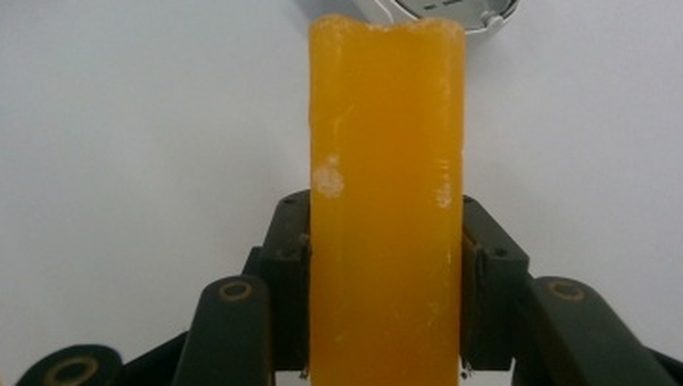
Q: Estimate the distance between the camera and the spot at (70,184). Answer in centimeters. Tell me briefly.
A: Roughly 22.0 cm from the viewpoint.
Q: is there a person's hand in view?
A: no, there's no hand in view.
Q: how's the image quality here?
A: it's a bit soft and grainy, but the main things are easy to make out.
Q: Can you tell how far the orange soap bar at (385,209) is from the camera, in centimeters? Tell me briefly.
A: Around 8.2 cm.
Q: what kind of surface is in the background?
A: it's a plain, pale whitish surface.
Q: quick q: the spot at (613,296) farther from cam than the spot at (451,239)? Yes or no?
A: Yes
